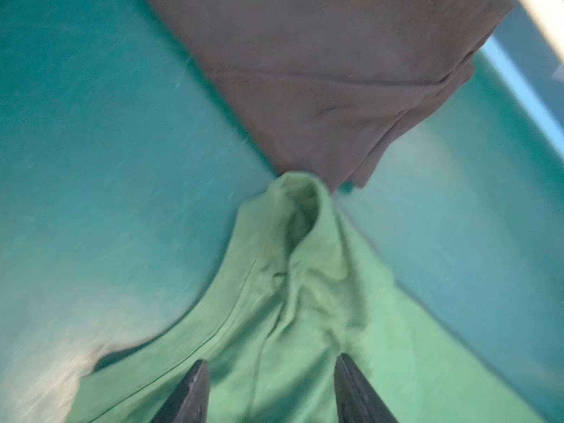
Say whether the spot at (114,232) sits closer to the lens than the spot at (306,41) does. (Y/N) Y.
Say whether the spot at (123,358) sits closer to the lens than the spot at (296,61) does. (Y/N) Y.
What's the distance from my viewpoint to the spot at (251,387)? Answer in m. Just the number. 0.172
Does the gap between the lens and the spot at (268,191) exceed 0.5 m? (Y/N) N.
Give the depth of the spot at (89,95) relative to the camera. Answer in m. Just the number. 0.163
